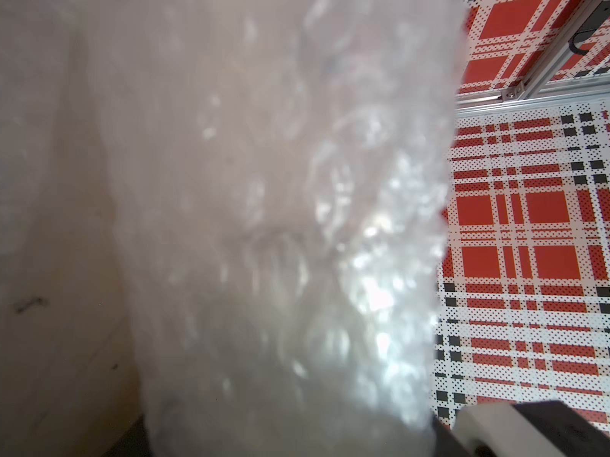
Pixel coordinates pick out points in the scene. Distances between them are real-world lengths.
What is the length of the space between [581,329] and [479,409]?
2.137 feet

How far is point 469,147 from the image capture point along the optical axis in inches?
25.74

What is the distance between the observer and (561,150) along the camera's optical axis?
24.05 inches

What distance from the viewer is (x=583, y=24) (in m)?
0.459

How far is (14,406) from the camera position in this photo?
4.9 centimetres

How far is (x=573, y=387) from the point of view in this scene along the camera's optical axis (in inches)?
21.06

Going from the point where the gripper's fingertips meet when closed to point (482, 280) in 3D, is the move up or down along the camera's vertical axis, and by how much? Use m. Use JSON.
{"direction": "down", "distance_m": 0.056}

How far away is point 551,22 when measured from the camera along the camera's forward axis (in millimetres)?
485

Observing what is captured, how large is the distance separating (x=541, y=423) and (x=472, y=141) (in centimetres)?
68.9

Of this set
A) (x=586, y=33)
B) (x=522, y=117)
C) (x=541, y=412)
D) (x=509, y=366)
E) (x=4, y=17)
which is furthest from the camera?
(x=522, y=117)

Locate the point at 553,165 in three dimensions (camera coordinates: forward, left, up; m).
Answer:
(0.608, -0.544, 0.130)

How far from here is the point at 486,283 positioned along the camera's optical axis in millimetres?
593

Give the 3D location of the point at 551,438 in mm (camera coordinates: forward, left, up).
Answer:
(97, -86, -69)

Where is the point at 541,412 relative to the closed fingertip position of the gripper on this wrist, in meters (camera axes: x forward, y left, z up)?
(0.013, -0.099, -0.018)

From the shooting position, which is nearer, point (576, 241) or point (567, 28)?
point (567, 28)

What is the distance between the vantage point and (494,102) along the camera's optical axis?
64.2 cm

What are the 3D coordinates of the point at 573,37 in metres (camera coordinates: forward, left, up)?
(0.483, -0.467, 0.314)

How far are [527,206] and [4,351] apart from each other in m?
0.783

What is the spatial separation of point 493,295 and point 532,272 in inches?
3.53

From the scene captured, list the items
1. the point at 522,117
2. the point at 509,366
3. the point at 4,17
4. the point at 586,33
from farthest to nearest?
1. the point at 522,117
2. the point at 509,366
3. the point at 586,33
4. the point at 4,17

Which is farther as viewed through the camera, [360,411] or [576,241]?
[576,241]

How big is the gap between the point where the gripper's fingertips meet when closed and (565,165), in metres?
0.786

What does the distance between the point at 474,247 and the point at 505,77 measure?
1.177 feet

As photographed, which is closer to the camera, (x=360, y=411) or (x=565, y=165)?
(x=360, y=411)

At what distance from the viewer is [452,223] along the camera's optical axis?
2.067ft

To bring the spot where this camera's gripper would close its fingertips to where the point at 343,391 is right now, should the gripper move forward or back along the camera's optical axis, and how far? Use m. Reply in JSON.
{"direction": "back", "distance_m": 0.036}

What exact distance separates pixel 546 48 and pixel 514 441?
0.712 m
